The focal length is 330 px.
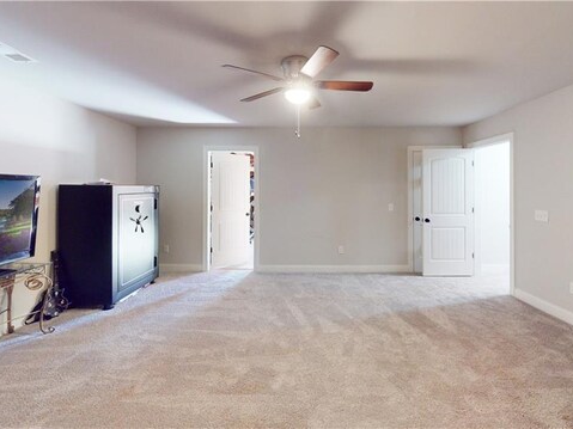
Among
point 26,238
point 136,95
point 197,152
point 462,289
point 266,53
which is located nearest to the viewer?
point 266,53

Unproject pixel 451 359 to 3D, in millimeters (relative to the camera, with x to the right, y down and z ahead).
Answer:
(1272, 1111, 2451)

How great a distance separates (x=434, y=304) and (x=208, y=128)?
164 inches

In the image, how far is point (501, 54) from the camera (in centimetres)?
244

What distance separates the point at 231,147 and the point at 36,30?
3219 mm

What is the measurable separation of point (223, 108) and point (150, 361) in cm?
291

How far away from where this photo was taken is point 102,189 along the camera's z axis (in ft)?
11.9

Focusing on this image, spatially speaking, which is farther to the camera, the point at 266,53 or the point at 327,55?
the point at 266,53

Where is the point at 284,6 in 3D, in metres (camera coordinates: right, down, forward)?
(-0.01, -1.20, 1.88)

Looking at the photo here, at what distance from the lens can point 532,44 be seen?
89.3 inches

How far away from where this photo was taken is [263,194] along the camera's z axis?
5340mm

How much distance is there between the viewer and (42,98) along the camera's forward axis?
3.53 metres

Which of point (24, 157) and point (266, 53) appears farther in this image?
point (24, 157)

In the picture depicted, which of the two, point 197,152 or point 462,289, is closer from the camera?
point 462,289

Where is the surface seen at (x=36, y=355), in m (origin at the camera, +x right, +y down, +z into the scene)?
(-1.96, 1.11, 2.67)

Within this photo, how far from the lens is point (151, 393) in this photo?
84.1 inches

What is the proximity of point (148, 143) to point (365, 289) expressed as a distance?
161 inches

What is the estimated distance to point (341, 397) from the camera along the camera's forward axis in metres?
2.04

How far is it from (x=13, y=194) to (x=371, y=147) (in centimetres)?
447

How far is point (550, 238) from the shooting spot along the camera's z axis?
3384 millimetres

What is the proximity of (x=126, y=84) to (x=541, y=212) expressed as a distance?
457 cm

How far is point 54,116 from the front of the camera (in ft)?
12.1

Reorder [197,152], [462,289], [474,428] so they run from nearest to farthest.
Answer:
[474,428], [462,289], [197,152]
